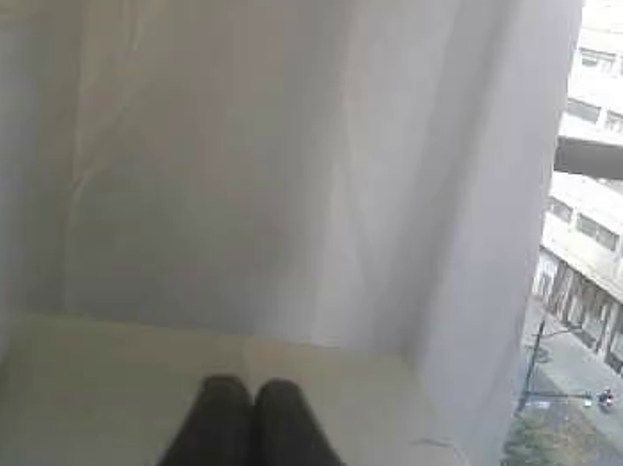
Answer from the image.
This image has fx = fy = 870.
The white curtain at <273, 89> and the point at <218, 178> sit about 9.9 cm from each other.
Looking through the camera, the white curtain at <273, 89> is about 80.9 cm away.
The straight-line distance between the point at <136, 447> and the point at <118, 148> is 31.3 cm.
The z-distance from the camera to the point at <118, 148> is 80.4 cm.
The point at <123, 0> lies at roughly 76.1 cm from the camera.
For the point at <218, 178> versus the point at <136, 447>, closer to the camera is the point at <136, 447>.
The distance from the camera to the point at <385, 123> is 83.9 cm.
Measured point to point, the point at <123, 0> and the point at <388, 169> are 29.5 cm apart.
